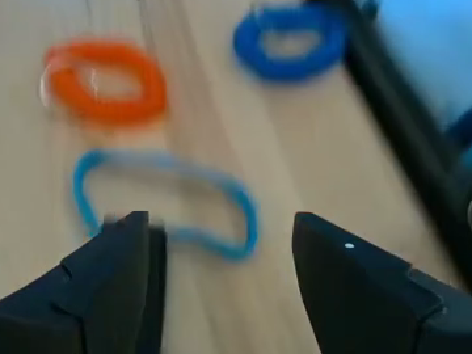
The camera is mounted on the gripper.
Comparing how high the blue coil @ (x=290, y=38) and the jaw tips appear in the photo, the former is higher.
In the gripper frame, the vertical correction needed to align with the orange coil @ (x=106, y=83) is 2.1cm up.
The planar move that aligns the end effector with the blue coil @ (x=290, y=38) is 4.5cm to the right and 3.9cm up.
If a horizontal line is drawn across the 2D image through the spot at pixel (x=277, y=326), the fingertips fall above it.
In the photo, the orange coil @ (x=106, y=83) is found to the left of the gripper.
